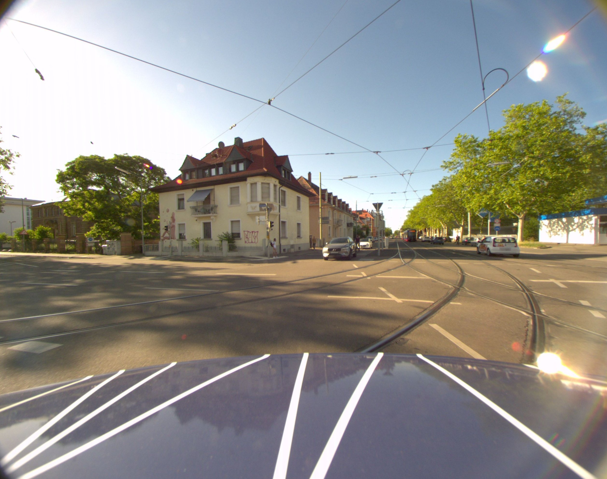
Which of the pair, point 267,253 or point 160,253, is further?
point 160,253

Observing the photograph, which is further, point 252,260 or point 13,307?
point 252,260

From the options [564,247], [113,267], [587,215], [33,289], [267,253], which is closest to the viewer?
[33,289]

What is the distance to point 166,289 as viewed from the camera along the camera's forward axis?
770 centimetres

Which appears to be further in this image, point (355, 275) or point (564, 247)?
point (564, 247)

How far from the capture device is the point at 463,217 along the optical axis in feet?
164

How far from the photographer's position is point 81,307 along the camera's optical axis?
5581 mm

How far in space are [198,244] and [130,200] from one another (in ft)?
59.8

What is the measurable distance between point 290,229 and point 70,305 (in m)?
20.0

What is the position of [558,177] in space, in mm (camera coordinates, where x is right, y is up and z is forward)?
(26563, 6413, 22673)

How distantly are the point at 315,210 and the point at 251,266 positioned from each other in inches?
1056

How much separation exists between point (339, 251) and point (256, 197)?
9.83 meters

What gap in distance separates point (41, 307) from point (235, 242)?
15704mm

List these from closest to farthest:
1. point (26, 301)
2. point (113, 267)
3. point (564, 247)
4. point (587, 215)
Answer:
point (26, 301) < point (113, 267) < point (564, 247) < point (587, 215)

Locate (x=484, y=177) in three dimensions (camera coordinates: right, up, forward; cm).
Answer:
(2176, 748, 2627)

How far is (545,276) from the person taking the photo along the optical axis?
25.8 ft

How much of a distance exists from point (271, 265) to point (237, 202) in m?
10.3

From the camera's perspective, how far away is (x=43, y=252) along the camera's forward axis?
1318 inches

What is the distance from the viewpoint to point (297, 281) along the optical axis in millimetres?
8369

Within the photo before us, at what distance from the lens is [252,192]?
20.6 m

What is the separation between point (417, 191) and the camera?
753 inches

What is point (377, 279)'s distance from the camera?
7737 millimetres

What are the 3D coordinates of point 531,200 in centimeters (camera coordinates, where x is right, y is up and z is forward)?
(2701, 456, 2578)
